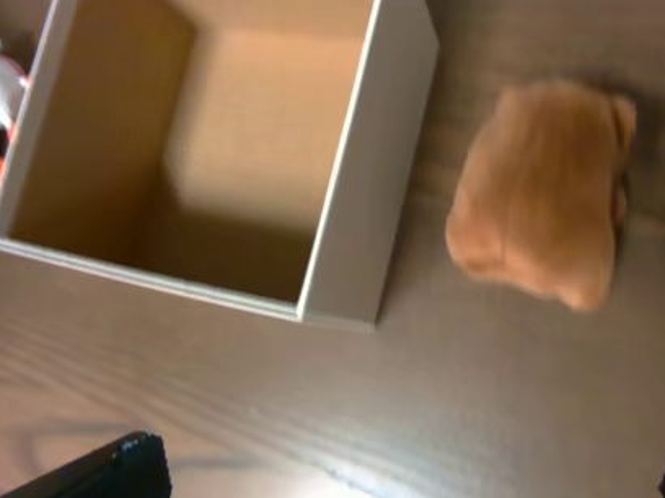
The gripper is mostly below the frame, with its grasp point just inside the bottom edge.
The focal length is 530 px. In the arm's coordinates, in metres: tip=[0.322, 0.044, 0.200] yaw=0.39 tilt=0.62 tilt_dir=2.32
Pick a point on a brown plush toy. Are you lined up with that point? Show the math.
Brown plush toy: at (537, 215)
Going straight down, the gripper lands at: (502, 401)
Error right in the image ≈ 0.023 m
Error up in the image ≈ 0.085 m
Image right, in the arm's axes = (cos(yaw), sin(yaw)) = (cos(0.39), sin(0.39)) = (0.925, 0.380)
Image up, in the arm's axes = (-sin(yaw), cos(yaw)) = (-0.380, 0.925)
Move = error right × image right + error up × image up = 0.023 × (0.925, 0.380) + 0.085 × (-0.380, 0.925) = (-0.011, 0.087) m
New position = tip + move = (0.322, 0.044) + (-0.011, 0.087) = (0.311, 0.131) m
Length of the move = √((-0.011)² + 0.087²) = 0.088 m
Lined up (within 0.02 m)? 0.088 ≥ 0.02, so no
